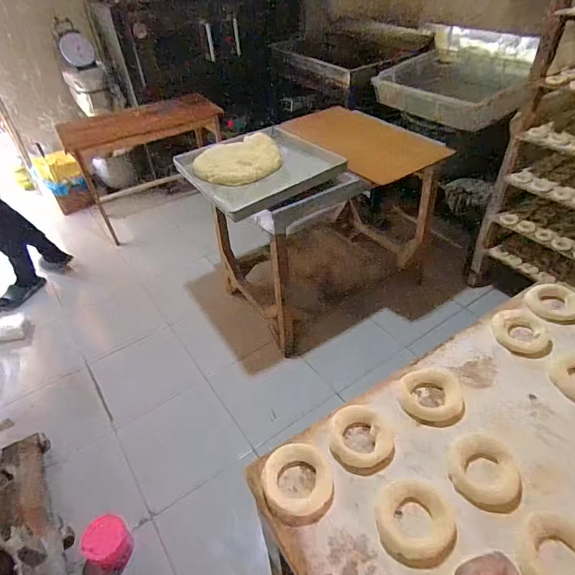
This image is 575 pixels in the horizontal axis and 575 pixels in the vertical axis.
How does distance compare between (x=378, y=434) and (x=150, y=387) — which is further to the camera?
(x=150, y=387)

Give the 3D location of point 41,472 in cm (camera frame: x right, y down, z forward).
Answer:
(-92.5, 69.5, 157.8)

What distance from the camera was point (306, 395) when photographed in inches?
72.05

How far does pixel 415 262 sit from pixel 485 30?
46.42 inches

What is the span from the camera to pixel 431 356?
2.068ft

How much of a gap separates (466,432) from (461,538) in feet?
0.417

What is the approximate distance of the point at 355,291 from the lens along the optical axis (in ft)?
6.897

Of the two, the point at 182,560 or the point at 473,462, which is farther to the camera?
the point at 182,560

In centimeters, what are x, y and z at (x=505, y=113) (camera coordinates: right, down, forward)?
(89.3, -71.2, 171.5)

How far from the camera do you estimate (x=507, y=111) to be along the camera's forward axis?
1706 millimetres

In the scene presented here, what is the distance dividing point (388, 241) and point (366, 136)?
0.531 metres

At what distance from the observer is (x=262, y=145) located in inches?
66.18

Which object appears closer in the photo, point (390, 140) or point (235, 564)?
point (235, 564)

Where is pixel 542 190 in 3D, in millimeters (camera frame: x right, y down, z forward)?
(996, -377, 1636)

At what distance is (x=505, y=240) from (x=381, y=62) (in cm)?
136.7

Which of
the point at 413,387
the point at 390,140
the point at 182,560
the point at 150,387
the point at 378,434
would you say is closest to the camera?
the point at 378,434

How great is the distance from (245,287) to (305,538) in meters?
1.669

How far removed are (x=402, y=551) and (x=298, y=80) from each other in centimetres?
265.1

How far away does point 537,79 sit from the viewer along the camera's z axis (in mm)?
1485

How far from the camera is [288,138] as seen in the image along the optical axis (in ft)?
5.842

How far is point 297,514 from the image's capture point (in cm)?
47.7

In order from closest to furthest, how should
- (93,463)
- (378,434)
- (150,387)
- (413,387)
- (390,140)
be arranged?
(378,434)
(413,387)
(93,463)
(150,387)
(390,140)

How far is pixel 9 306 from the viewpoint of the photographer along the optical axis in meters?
2.329
